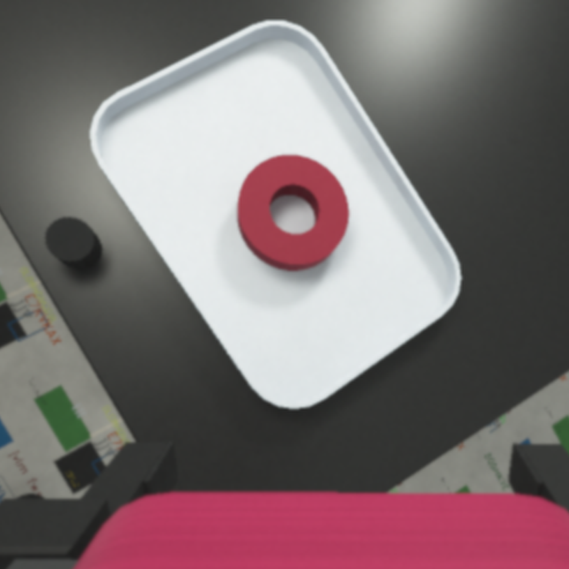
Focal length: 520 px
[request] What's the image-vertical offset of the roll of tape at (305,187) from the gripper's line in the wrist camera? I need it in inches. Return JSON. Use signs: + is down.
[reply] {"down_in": -2.6}
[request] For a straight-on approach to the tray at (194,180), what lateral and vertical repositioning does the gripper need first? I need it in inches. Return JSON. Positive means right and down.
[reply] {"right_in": -3.8, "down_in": -2.8}
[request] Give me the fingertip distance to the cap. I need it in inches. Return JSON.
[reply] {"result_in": 9.5}
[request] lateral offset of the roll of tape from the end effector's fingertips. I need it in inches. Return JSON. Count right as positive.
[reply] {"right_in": -1.0}
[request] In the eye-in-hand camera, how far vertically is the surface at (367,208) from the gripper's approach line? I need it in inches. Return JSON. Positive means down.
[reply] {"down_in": -2.0}
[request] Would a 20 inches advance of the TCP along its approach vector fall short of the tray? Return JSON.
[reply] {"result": false}
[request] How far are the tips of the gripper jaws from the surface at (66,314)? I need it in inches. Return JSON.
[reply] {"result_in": 9.8}
